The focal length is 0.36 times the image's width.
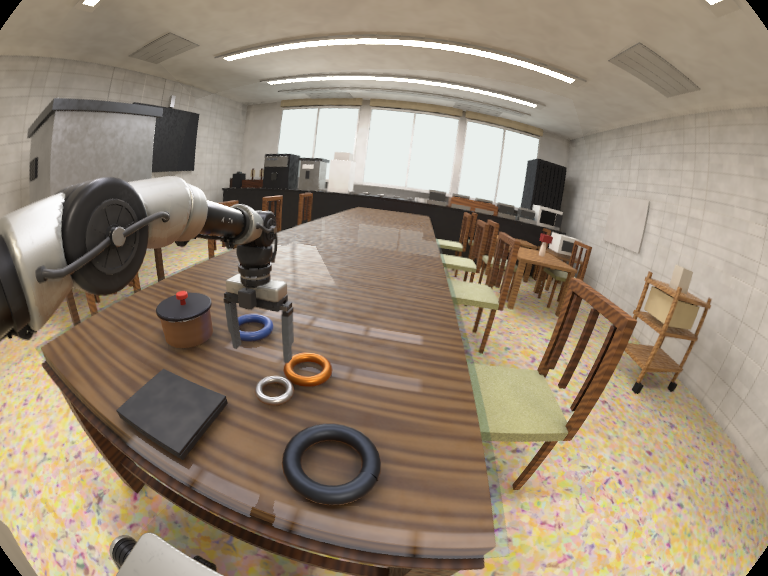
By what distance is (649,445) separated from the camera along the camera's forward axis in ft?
3.616

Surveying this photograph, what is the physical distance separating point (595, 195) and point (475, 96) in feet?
9.584

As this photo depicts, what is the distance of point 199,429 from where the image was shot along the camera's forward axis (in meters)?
0.384

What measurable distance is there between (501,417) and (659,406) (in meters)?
2.162

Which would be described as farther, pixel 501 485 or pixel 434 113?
pixel 434 113

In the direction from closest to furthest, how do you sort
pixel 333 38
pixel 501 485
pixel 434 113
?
1. pixel 501 485
2. pixel 333 38
3. pixel 434 113

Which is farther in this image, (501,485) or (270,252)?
(501,485)

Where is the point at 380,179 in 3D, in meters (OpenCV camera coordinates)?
(-0.077, -2.388, 5.825)

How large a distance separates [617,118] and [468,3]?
322.5cm

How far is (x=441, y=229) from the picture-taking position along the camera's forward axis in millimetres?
4880

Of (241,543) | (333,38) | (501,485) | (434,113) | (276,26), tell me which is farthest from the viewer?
(434,113)

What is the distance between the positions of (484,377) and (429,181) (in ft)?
17.450

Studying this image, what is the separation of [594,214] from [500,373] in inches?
189.43

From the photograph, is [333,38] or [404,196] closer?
[333,38]

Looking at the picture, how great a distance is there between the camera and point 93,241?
0.122 metres

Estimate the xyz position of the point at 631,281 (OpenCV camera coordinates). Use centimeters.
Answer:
(367.0, -9.6, 298.8)

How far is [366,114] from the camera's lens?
5390mm

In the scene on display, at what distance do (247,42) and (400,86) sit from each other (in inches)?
112.32

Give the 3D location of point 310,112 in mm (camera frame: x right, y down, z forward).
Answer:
(-1706, -4073, 5435)

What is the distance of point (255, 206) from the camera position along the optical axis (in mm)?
5165

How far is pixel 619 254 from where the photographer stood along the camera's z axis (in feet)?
10.902

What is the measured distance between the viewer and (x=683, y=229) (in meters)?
1.937

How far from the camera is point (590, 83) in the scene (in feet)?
7.219
